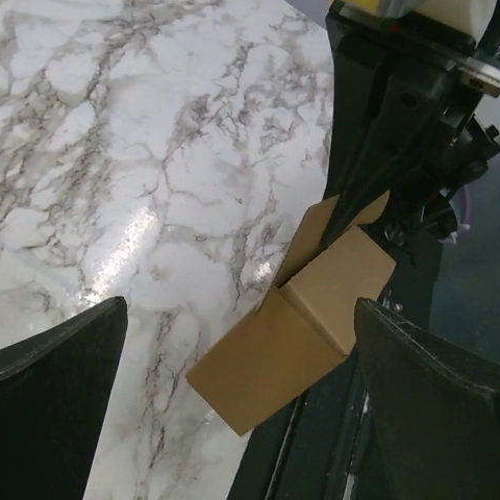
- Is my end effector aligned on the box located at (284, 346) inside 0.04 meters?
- No
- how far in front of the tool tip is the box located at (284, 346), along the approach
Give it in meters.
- Looks like 0.019 meters.
